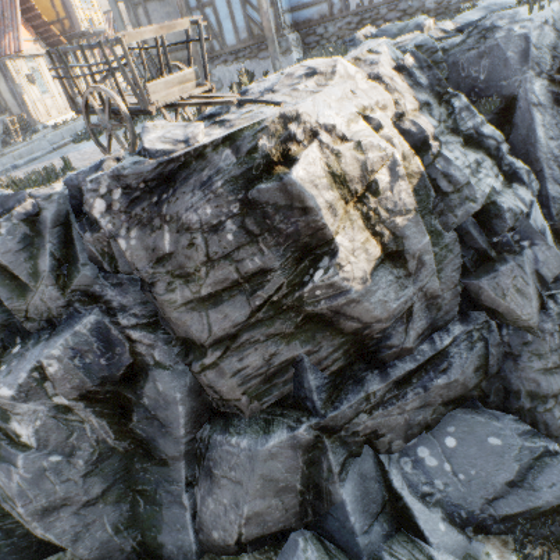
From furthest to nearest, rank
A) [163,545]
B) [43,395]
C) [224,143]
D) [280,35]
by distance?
1. [280,35]
2. [163,545]
3. [43,395]
4. [224,143]

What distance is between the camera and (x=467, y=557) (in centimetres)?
754

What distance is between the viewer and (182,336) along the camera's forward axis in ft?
21.5

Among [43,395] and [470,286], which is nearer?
[43,395]

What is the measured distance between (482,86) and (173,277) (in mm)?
7834

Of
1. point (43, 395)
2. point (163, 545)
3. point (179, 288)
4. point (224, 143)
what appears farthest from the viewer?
point (163, 545)

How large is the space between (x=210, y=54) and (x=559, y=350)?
13.6 m

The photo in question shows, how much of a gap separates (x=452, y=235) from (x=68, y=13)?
2533 cm

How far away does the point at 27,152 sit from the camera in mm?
16865

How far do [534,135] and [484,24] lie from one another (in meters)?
2.82

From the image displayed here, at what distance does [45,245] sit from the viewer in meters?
6.23

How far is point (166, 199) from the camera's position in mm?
5826

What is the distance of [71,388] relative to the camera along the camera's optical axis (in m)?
6.59

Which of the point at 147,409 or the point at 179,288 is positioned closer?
the point at 179,288

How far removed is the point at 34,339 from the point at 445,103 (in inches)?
321

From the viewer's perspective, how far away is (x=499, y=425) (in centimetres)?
822

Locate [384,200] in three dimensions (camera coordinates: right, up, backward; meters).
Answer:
(1.52, 1.14, -6.70)

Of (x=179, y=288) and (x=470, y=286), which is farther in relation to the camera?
(x=470, y=286)

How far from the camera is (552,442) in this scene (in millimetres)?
8081

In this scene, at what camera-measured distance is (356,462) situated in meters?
7.85

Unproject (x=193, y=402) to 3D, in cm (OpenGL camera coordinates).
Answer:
(-139, -197, -696)

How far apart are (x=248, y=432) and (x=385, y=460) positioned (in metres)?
2.78

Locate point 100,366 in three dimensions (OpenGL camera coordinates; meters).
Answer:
(-2.78, -1.34, -6.69)
